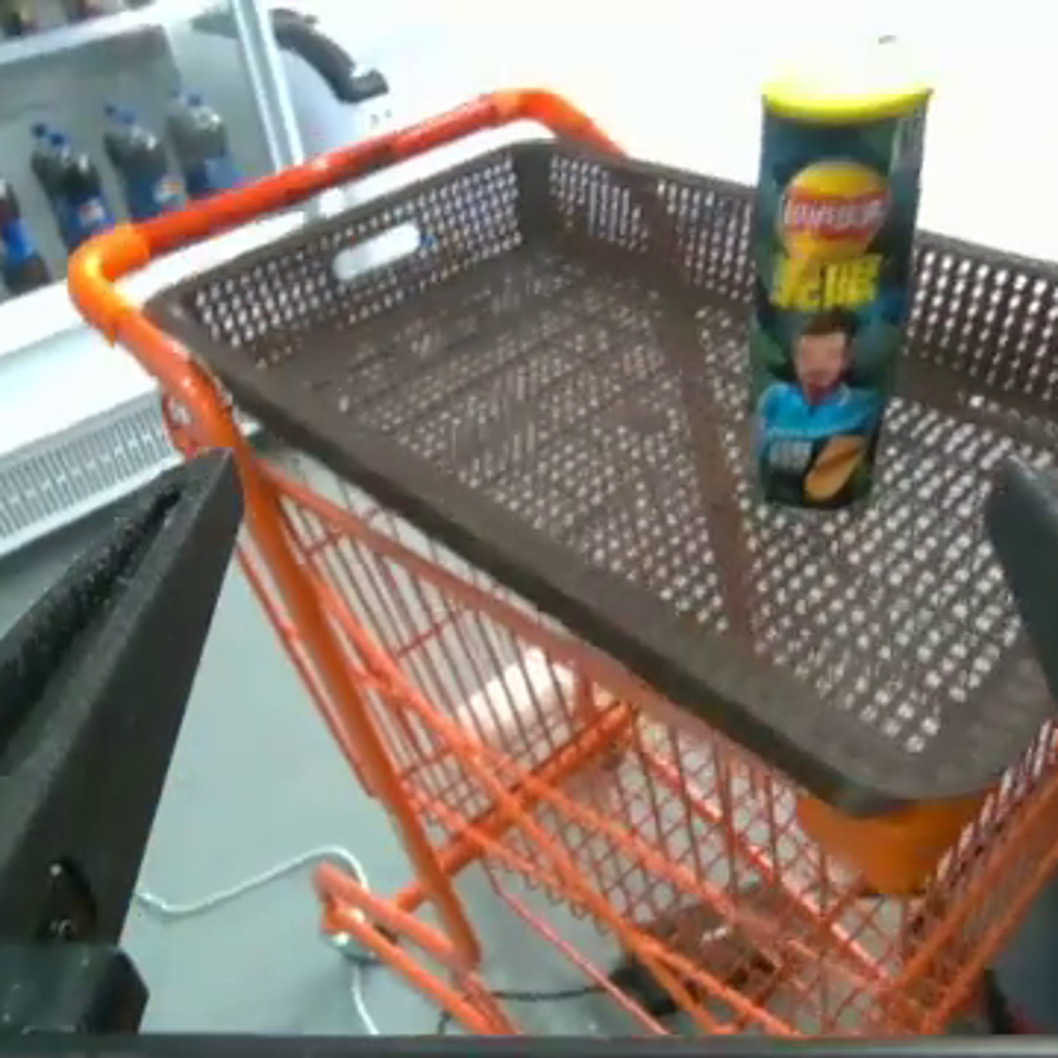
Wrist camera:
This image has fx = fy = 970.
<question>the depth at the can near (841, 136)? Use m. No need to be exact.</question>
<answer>Around 0.38 meters</answer>
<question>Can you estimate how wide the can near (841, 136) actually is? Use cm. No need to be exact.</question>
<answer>Around 7 centimeters</answer>
